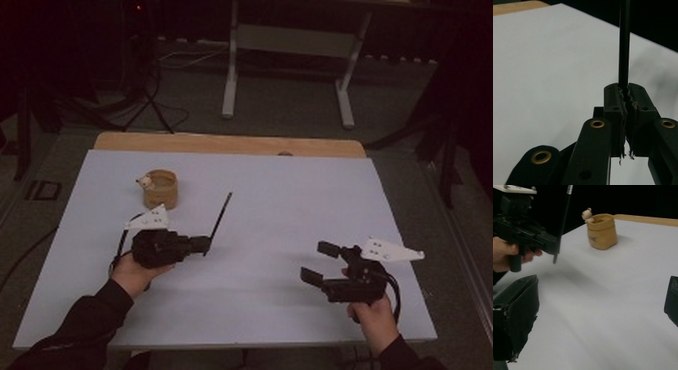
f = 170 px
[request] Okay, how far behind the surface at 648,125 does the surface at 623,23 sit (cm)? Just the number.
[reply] 2.2
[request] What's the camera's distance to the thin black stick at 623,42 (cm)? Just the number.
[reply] 10.1
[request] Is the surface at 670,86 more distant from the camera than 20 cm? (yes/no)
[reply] yes
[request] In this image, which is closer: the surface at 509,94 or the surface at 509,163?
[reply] surface at 509,163
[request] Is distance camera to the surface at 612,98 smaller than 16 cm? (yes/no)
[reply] yes
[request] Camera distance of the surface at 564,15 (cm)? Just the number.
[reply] 50.2
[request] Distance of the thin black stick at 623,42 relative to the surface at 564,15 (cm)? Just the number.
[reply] 45.4
